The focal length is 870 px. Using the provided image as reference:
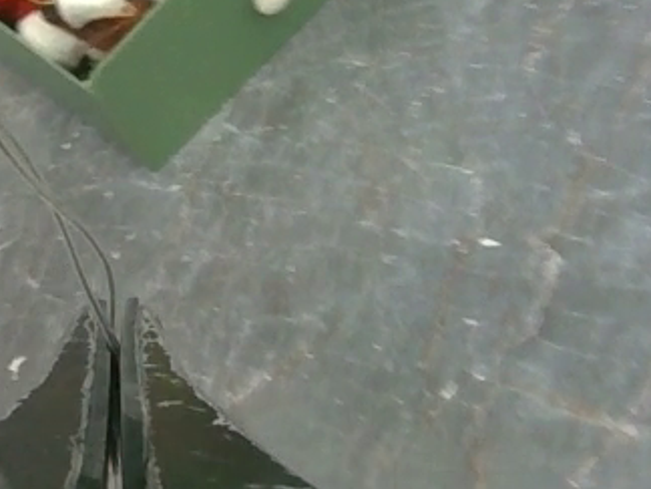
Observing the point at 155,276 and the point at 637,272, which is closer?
the point at 637,272

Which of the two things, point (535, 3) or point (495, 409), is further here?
point (535, 3)

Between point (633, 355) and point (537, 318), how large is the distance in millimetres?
31

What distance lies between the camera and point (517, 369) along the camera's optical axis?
0.31 metres

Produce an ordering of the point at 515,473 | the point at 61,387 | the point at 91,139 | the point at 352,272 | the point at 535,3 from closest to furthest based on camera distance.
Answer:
the point at 61,387, the point at 515,473, the point at 352,272, the point at 535,3, the point at 91,139

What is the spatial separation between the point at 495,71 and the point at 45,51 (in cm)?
21.0

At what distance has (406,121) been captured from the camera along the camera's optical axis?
1.238ft

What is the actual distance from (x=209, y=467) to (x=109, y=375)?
3.2 cm

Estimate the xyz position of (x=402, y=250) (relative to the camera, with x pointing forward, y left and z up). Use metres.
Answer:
(0.347, -0.027, -0.002)

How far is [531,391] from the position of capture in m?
0.31

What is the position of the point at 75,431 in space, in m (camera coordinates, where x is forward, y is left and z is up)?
(0.089, 0.026, -0.020)

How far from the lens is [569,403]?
30.4 cm

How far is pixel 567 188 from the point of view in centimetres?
34.4

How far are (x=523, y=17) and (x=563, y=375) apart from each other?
6.33 inches

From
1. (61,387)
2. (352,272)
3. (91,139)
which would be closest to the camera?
(61,387)

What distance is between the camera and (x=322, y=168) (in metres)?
0.38

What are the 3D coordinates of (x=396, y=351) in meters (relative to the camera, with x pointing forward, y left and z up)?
(0.326, -0.023, -0.038)

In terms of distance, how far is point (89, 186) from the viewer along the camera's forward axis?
404 millimetres

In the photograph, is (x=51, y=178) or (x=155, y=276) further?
(x=51, y=178)

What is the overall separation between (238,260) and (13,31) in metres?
0.18

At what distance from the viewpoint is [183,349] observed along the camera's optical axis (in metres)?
0.35

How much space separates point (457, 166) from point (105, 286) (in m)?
0.15

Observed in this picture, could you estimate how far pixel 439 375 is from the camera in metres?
0.32
